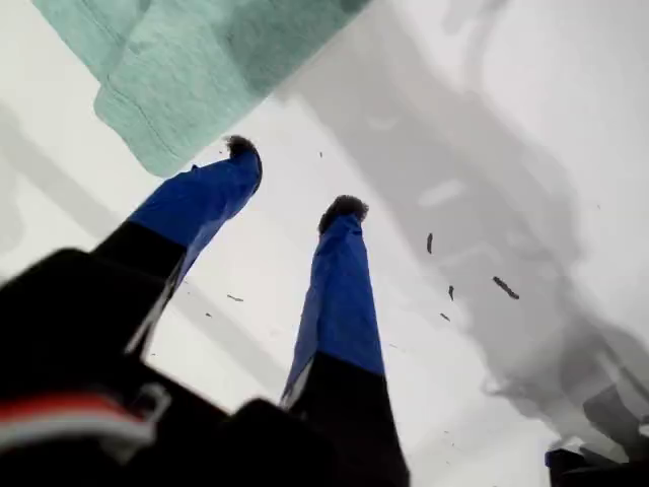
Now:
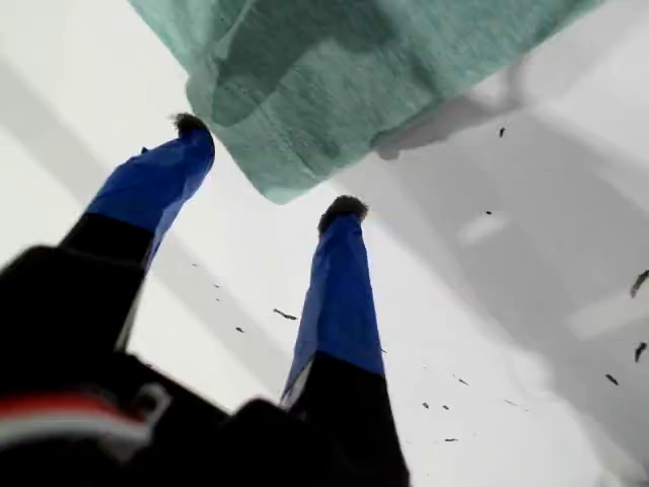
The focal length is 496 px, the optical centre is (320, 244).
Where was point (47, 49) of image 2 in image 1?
[53, 125]
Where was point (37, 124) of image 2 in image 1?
[50, 175]
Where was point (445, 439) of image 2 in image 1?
hidden
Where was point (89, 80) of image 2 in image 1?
[81, 142]
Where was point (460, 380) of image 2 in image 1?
hidden
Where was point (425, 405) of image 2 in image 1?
hidden
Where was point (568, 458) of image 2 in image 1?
[442, 387]
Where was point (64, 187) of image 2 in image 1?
[70, 218]
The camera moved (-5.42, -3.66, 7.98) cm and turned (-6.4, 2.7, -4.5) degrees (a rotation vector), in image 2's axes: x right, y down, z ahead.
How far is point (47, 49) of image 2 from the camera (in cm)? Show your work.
Match in image 1: (53, 125)
Lens distortion: small
Corrected for the turn = (53, 125) rotated by (6.4, -2.7, 4.5) degrees = (25, 37)
Parallax in x = 25 - 47 = -22 px
Pixels from centre = 25 - 320 = -295 px
Depth = (focal length * move right - pixels from centre * move ahead) / parallax = (496 * (-5.42) - (-295) * 7.98) / (-22) = (-2688.32 - (-2354.1)) / (-22) = -334.22 / (-22) = 15.2 cm
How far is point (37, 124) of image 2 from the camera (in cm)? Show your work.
Match in image 1: (50, 175)
Lens distortion: small
Corrected for the turn = (50, 175) rotated by (6.4, -2.7, 4.5) degrees = (20, 91)
Parallax in y = 91 - 124 = -33 px
Pixels from centre = 91 - 244 = -153 px
Depth = (focal length * move down - pixels from centre * move ahead) / parallax = (496 * (-3.66) - (-153) * 7.98) / (-33) = (-1815.36 - (-1220.94)) / (-33) = -594.42 / (-33) = 18.0 cm
